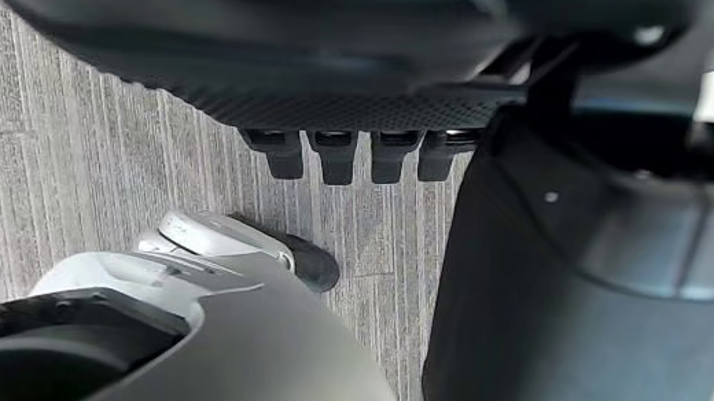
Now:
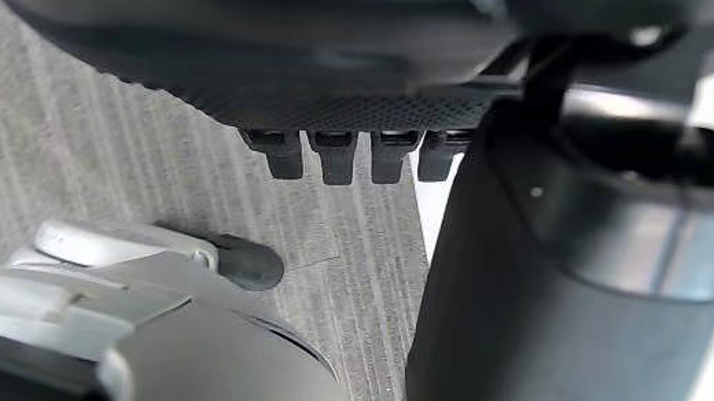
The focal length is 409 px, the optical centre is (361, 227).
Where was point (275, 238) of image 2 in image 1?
[335, 245]
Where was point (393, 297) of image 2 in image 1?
hidden
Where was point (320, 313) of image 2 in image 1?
[365, 323]
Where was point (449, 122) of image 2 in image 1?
on the gripper
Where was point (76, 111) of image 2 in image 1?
[183, 104]
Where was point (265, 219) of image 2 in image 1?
[330, 226]
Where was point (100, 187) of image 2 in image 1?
[192, 174]
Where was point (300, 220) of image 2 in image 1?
[362, 232]
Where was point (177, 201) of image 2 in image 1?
[256, 197]
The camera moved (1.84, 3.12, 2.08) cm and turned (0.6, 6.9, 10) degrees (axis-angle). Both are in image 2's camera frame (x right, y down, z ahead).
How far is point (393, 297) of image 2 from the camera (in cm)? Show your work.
Match in image 1: hidden, so can't triangulate
Depth by eye ≈ 66.1 cm
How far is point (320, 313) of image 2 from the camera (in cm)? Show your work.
Match in image 1: (365, 323)
Lens distortion: small
Without the rotation = (365, 323) rotated by (-0.6, -6.9, -10) degrees = (333, 330)
Shift in y = 330 - 313 = 17 px
Pixels from centre = 330 - 227 = 103 px
Depth = (focal length * move down - pixels from centre * move ahead) / shift = (409 * 3.12 - 103 * 2.08) / 17 = (1276.08 - 214.24) / 17 = 1061.84 / 17 = 62.5 cm
